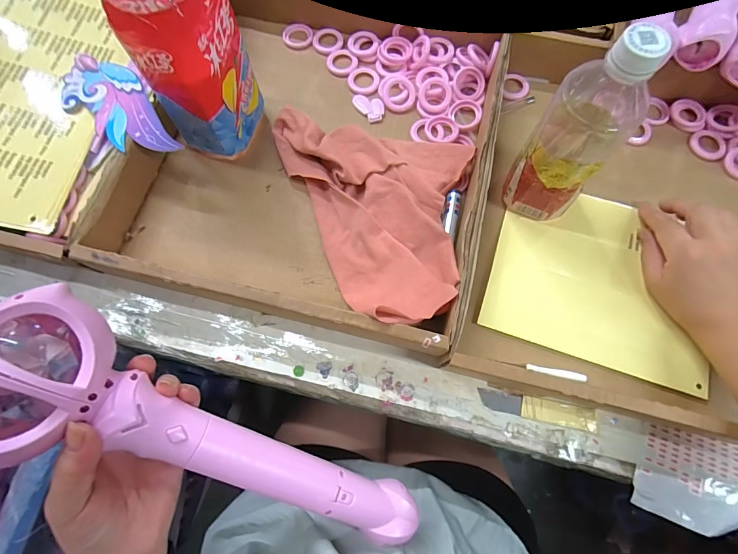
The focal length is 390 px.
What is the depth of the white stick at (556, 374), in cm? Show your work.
Edges: (525, 366), (587, 379)
Real size ~ 5.8 cm
Apparent size = sqrt((587 - 525)**2 + (379 - 366)**2) = 63 px
Depth = focal length * real size / apparent size = 390 * 5.8 / 63 = 35.9 cm
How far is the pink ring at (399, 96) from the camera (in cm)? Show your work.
Edges: (397, 74), (397, 113)
Real size ~ 4.5 cm
Apparent size = 113 - 74 = 39 px
Depth = focal length * real size / apparent size = 390 * 4.5 / 39 = 45.0 cm
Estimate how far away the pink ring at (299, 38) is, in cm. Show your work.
Edges: (281, 35), (313, 35)
Real size ~ 4.0 cm
Apparent size = 313 - 281 = 32 px
Depth = focal length * real size / apparent size = 390 * 4.0 / 32 = 48.8 cm
